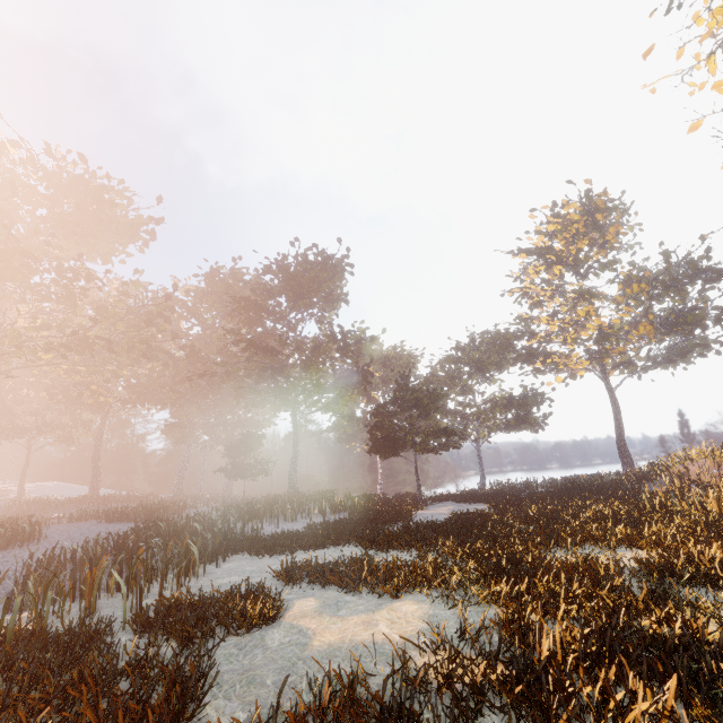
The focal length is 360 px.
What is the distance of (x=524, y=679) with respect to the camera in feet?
12.4

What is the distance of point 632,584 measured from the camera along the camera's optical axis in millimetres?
6844

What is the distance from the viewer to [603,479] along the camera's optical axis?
25766 millimetres

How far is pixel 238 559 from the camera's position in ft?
42.2

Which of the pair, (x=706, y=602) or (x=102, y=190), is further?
(x=102, y=190)

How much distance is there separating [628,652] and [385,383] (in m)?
44.4

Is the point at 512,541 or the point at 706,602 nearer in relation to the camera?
the point at 706,602

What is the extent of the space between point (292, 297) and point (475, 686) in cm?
3658

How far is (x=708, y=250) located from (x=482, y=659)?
4710 centimetres

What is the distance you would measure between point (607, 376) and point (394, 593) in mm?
43765

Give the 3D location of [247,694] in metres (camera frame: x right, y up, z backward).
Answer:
(-1.41, -4.14, -4.50)

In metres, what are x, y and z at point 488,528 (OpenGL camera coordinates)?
(4.66, -6.10, -13.24)

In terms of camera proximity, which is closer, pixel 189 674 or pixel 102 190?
pixel 189 674

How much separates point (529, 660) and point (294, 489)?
115ft

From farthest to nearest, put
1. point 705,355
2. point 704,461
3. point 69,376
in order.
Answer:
1. point 69,376
2. point 705,355
3. point 704,461

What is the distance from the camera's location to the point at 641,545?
32.0 ft

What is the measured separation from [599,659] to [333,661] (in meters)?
3.41

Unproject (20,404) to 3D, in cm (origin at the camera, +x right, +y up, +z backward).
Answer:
(-4470, -571, -4744)

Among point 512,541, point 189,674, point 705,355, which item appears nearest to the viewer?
point 189,674

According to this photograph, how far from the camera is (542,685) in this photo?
3902mm

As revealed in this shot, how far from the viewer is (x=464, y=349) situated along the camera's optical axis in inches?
1859

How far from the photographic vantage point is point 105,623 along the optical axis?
6.65 meters

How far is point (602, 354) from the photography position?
37969mm
